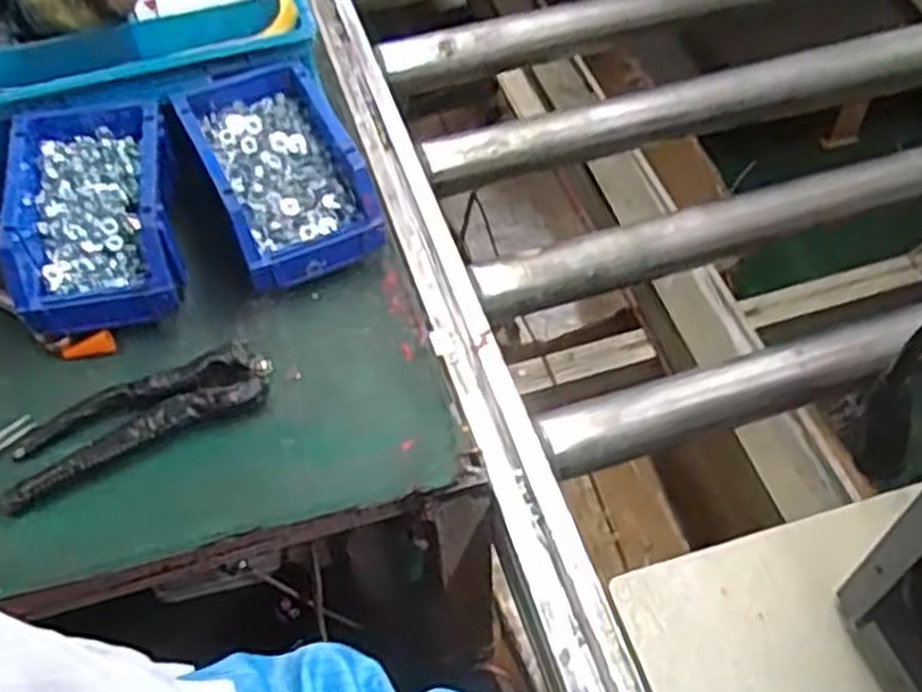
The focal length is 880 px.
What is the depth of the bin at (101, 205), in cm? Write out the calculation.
Edges: (85, 107), (85, 334)
True size ≈ 16.0 cm
Apparent size = 334 − 107 = 227 px
Distance from the camera = focal length × true size / apparent size = 880 × 16.0 / 227 = 62.0 cm
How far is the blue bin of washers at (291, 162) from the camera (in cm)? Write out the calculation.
Edges: (239, 73), (332, 274)
True size ≈ 16.2 cm
Apparent size = √((332 − 239)² + (274 − 73)²) = 221 px
Distance from the camera = focal length × true size / apparent size = 880 × 16.2 / 221 = 64.5 cm
